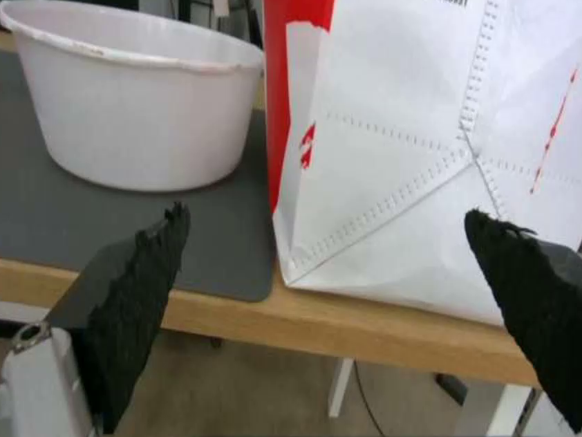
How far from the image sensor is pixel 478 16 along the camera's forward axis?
184 millimetres

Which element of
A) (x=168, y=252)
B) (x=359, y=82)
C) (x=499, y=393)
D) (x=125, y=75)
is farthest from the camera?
(x=499, y=393)

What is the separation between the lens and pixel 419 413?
3.920 ft

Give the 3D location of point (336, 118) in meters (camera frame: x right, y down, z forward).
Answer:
(0.028, -0.046, 0.203)

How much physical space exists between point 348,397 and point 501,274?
1194 mm

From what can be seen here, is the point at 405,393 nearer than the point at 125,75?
No

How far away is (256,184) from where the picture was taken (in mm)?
377

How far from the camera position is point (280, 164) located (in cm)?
24.1

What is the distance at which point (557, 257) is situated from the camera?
8.8 cm

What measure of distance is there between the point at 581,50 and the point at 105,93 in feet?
1.05

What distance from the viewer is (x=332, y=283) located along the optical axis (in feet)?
0.80

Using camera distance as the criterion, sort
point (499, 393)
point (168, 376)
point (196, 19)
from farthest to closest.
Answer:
point (196, 19) > point (168, 376) > point (499, 393)

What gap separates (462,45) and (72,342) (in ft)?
0.68

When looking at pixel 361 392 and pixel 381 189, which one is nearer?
pixel 381 189

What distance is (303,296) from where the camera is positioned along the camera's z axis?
0.828 ft

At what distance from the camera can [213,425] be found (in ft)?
3.38

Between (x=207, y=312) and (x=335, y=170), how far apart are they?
0.379ft

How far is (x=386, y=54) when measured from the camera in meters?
0.19

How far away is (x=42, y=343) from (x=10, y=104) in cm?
44.4

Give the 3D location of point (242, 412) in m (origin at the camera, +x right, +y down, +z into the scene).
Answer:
(-0.157, 0.467, 1.079)

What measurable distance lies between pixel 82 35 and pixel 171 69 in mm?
203

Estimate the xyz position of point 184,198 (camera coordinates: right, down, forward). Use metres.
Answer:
(-0.101, -0.015, 0.323)
